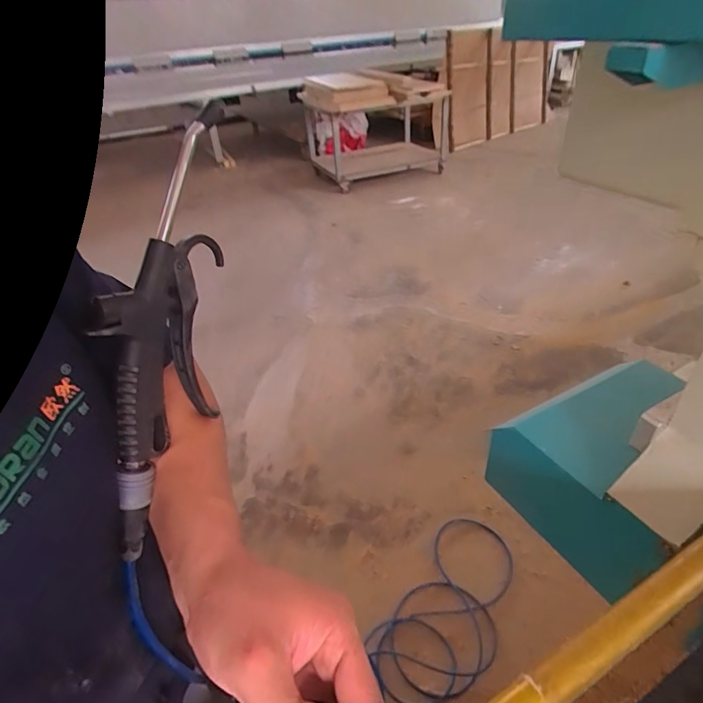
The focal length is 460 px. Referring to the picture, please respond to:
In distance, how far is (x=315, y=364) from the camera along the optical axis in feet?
6.978

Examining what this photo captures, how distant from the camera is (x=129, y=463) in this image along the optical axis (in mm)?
308

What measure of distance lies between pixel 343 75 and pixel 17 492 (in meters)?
2.370

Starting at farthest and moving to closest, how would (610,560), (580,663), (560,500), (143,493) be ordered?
(560,500) → (610,560) → (580,663) → (143,493)

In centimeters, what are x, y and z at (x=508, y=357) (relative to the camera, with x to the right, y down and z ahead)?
(69.7, 2.6, 202.7)

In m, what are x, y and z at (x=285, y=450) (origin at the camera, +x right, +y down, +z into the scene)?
(-0.252, 0.378, 1.737)

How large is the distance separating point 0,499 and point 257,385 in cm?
185.8

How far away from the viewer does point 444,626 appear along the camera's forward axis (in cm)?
122.6

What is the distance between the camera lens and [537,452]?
0.830m

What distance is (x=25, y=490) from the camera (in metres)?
0.209

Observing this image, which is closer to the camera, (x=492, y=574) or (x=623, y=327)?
(x=492, y=574)

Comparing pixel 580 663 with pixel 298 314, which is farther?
pixel 298 314

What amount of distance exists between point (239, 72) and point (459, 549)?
2.037m

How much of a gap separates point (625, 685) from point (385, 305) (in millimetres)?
1900

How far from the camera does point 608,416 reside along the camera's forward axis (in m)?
0.841

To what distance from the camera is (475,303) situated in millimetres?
2295

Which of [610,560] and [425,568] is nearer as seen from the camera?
[610,560]

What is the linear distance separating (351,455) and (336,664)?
1.479 meters

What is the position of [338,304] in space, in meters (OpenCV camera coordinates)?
(-0.071, -0.248, 2.410)

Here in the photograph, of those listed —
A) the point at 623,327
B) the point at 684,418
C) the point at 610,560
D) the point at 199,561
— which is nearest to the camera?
the point at 199,561

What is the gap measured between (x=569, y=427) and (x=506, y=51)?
6.149 ft

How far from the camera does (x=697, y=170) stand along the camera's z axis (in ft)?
1.683

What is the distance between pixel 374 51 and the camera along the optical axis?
203.8 cm
